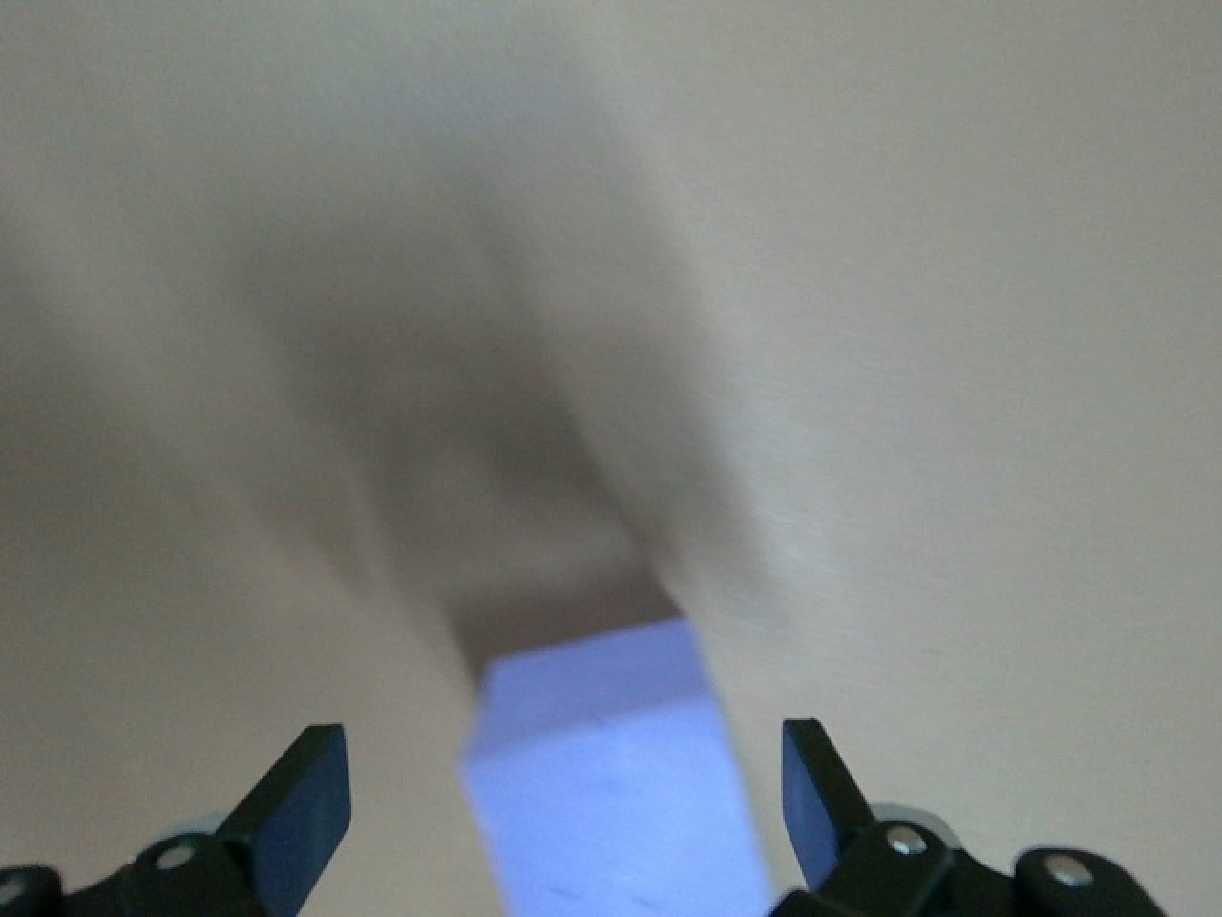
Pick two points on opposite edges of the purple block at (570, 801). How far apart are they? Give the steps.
Actual span ≈ 5.7 cm
Edge pixels: (479, 823), (734, 762)
Apparent span = sqrt((734 - 479)^2 + (823 - 762)^2) = 262 px
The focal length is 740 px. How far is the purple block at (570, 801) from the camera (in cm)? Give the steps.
Distance from the camera = focal length * actual span / apparent span = 740 * 5.7 / 262 = 16.1 cm
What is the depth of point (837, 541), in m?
0.22
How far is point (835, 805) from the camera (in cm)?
11.6
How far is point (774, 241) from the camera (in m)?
0.21
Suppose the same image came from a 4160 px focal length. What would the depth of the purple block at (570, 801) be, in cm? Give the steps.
Distance from the camera = focal length * actual span / apparent span = 4160 * 5.7 / 262 = 90.5 cm
